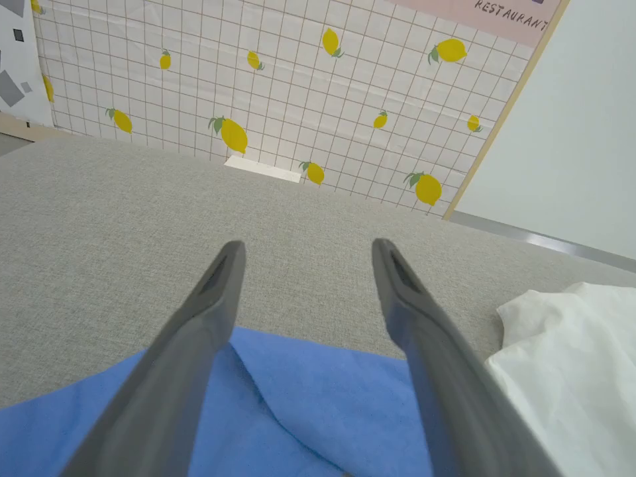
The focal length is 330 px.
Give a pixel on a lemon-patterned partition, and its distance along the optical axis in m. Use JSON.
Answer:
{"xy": [272, 87], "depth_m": 0.844}

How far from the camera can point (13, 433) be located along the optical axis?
0.505 ft

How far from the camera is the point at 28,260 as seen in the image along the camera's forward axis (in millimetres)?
243

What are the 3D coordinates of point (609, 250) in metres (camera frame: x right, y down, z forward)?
(1.104, 0.047, 1.271)

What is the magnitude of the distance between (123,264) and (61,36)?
0.935 metres

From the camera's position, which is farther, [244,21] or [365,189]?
[365,189]

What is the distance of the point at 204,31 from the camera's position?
77.4 centimetres

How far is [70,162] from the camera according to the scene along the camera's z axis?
366mm

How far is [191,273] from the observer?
0.272 m

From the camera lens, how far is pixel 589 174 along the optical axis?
3.626ft

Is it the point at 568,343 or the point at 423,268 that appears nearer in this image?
the point at 568,343

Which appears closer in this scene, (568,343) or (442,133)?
(568,343)

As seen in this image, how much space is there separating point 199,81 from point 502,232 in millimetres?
1155

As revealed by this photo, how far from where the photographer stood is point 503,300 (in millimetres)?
351

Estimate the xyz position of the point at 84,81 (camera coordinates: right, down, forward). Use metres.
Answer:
(-0.668, -0.451, 0.859)

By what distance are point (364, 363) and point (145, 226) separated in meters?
0.234

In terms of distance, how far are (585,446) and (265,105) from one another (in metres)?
0.885

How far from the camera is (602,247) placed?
1264mm
